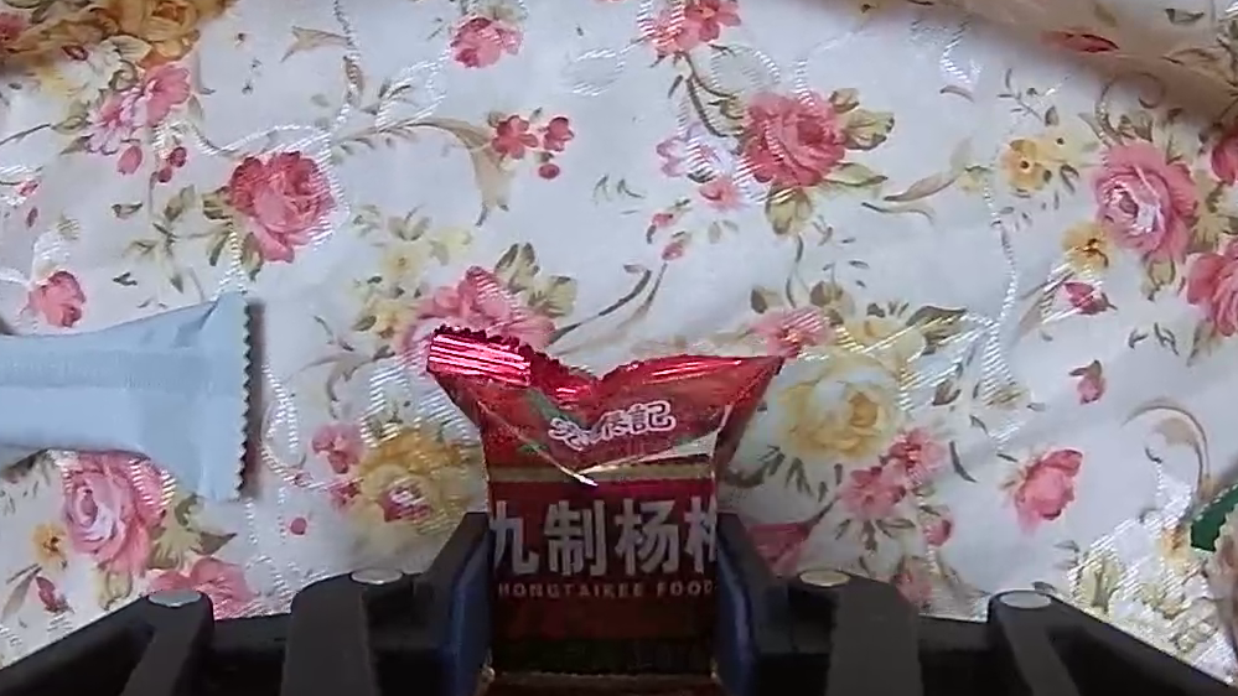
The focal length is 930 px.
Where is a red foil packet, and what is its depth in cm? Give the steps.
Pixel: (601, 466)
Edges: (575, 673), (601, 377)
Apparent span = √((601 − 575)² + (673 − 377)²) = 297 px
Actual span ≈ 4.6 cm
Depth = focal length × actual span / apparent span = 930 × 4.6 / 297 = 14.4 cm
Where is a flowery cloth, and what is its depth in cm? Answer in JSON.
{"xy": [588, 41], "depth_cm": 19.0}
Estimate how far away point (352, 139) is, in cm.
18.9
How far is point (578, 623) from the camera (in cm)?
13.2
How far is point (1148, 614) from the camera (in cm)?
16.2
